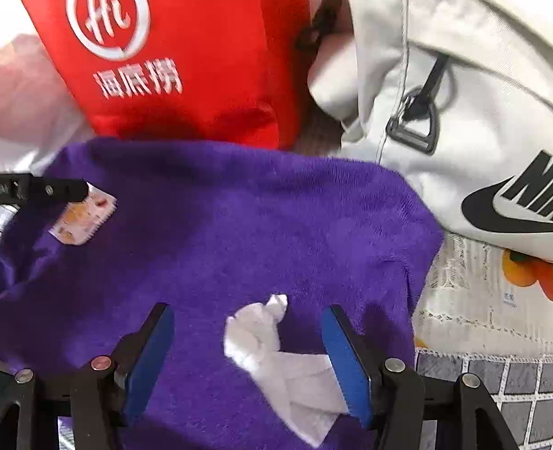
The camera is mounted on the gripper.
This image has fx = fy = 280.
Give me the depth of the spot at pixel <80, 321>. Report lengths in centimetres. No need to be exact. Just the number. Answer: 16
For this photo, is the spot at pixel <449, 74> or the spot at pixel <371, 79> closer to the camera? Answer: spot at pixel <449, 74>
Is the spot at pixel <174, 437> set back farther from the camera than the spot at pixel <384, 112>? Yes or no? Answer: No
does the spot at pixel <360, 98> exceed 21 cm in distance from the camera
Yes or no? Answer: No
